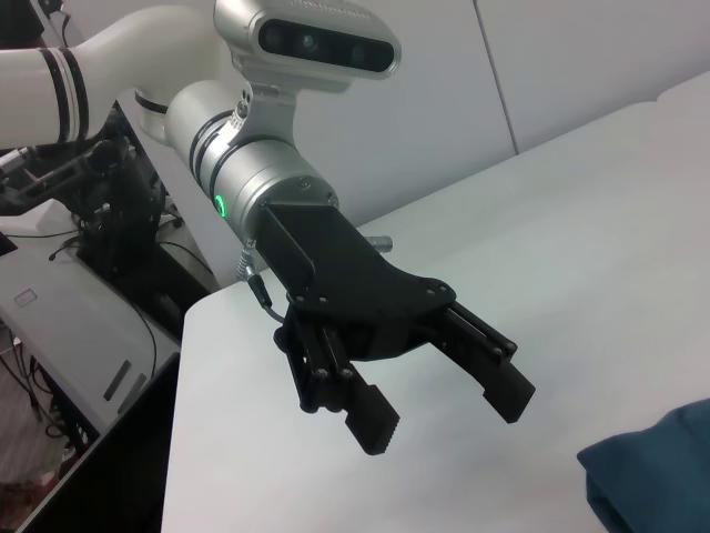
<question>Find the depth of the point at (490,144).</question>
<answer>797 mm</answer>
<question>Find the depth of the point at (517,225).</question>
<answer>644 mm</answer>
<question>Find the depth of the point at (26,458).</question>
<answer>2315 mm</answer>
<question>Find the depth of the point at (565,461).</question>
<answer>379 mm</answer>
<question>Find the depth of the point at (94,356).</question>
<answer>1992 mm</answer>
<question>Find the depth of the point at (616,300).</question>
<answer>486 mm</answer>
